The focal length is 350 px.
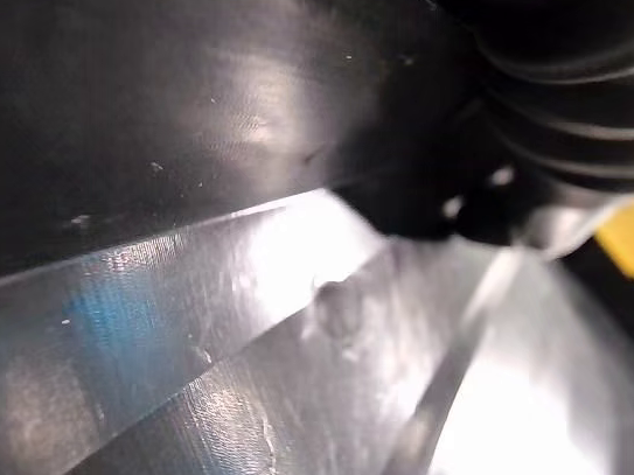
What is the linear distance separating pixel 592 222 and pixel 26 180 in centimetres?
10.5

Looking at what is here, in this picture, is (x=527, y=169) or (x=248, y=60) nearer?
(x=248, y=60)

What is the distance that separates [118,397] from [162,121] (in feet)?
0.129

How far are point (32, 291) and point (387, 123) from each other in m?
0.069

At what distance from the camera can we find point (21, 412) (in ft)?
0.139

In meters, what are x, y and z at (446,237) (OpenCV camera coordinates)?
(0.043, 0.000, 0.119)

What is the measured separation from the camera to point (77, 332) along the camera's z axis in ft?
0.155

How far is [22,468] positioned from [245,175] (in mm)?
51

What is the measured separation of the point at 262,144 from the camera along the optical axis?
7.4 centimetres

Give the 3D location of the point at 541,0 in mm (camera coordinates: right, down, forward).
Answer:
(31, -32, 51)

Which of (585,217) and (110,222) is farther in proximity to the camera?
(585,217)

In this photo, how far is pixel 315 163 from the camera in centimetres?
7.4

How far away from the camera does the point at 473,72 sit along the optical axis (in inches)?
2.79

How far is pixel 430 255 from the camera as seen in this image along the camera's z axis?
0.361 feet

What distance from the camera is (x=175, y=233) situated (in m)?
0.062

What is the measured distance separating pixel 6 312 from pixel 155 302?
18mm

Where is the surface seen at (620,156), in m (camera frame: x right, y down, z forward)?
(0.052, -0.014, 0.062)

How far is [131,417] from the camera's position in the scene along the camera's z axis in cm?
4.7

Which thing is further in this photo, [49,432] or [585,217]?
[585,217]

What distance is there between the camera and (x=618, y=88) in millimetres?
55

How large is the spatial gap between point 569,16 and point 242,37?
0.043 m
